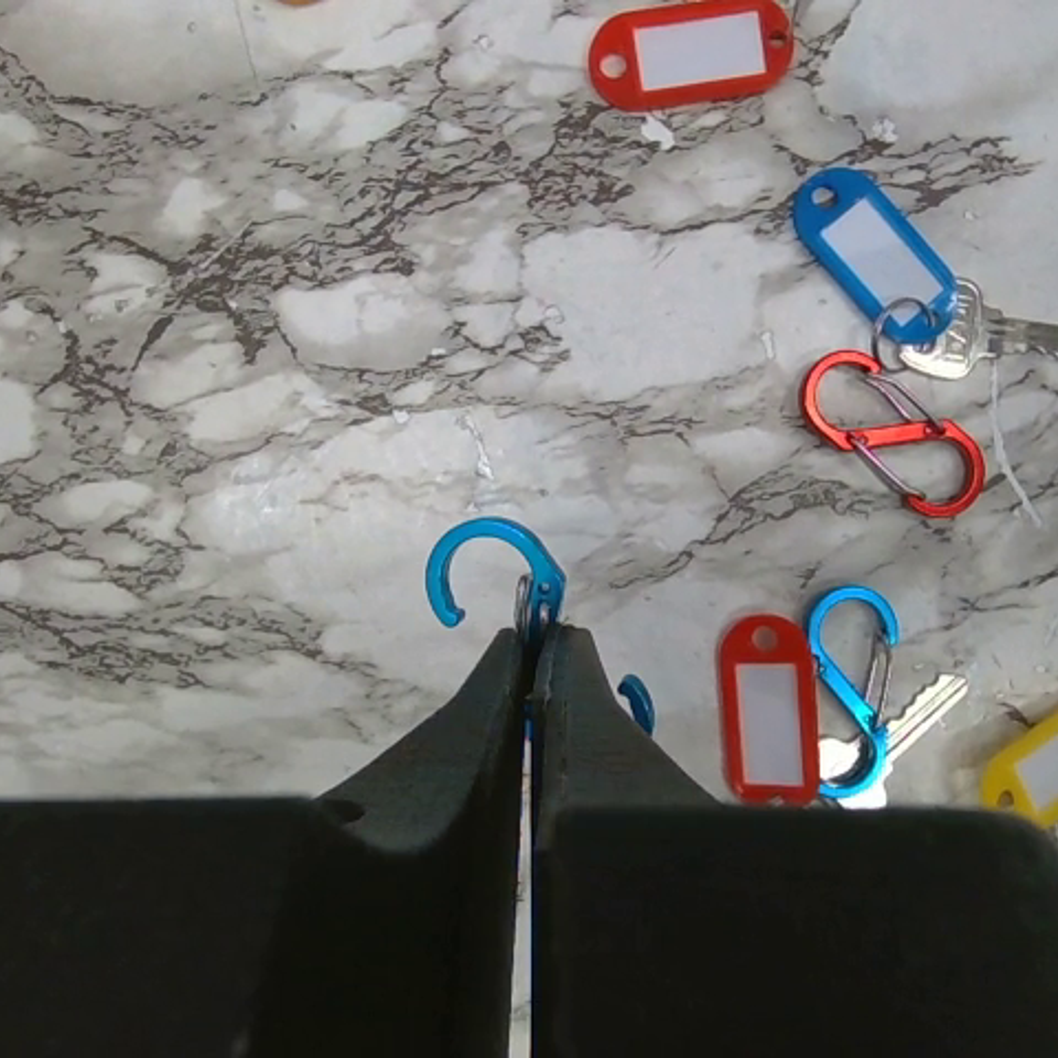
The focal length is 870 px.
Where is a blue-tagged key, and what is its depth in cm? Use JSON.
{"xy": [849, 225], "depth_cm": 20.7}
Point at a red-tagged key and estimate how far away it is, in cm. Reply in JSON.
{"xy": [765, 662], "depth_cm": 20.7}
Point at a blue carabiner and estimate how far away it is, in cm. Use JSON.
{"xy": [865, 776], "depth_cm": 20.9}
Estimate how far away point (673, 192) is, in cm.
20.7
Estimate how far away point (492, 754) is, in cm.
8.9
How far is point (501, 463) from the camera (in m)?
0.207
